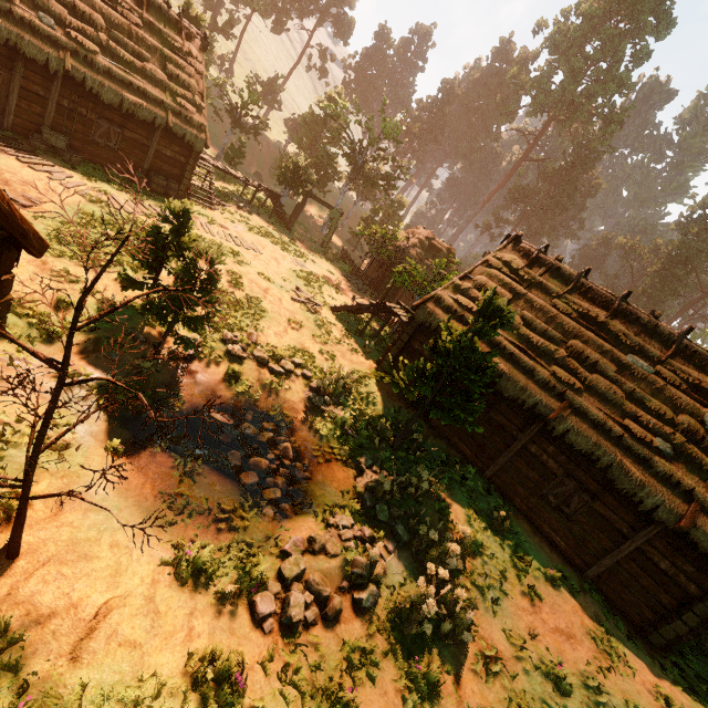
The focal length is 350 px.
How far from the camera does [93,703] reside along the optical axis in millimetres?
4430

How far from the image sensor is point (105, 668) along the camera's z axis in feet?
15.5

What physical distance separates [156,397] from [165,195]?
1458 cm

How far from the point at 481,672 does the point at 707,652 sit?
8.17 meters

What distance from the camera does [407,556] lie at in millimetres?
9312

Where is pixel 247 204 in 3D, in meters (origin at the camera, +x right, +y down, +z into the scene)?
(-7.96, -11.17, 26.39)

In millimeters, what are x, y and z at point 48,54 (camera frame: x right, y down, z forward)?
(-11780, -11524, 13633)

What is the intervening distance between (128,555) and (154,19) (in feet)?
77.4

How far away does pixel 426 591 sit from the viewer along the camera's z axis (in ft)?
24.9

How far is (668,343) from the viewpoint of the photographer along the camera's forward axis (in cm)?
1270

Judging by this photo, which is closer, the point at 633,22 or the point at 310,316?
the point at 310,316

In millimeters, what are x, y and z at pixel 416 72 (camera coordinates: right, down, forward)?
(11477, -51695, 65000)

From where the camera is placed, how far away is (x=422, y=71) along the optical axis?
6412 cm

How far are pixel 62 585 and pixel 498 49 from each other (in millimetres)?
82619

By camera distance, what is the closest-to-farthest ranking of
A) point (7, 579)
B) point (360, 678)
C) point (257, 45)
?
point (7, 579) < point (360, 678) < point (257, 45)

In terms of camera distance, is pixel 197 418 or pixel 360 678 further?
pixel 197 418

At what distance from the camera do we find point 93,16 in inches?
588

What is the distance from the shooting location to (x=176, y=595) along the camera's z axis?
5793 millimetres

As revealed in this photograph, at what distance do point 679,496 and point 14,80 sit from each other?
26.9 meters

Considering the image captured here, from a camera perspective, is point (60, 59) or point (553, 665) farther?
point (60, 59)

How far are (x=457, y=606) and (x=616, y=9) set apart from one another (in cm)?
8018

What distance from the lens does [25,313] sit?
8.56 meters

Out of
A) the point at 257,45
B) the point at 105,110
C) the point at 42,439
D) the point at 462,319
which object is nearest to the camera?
the point at 42,439
